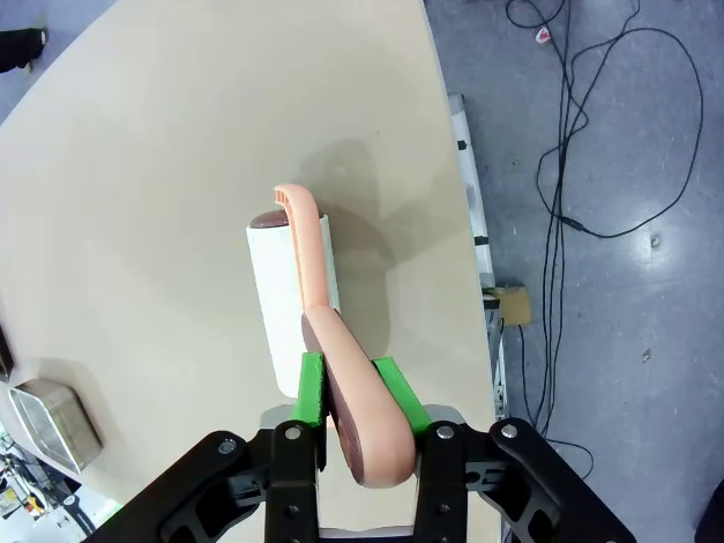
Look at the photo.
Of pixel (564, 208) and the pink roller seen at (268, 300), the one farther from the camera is pixel (564, 208).
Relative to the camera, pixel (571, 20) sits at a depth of 30.9 inches.
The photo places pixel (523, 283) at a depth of 41.0 inches.
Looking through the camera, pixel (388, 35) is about 8.0 inches away.
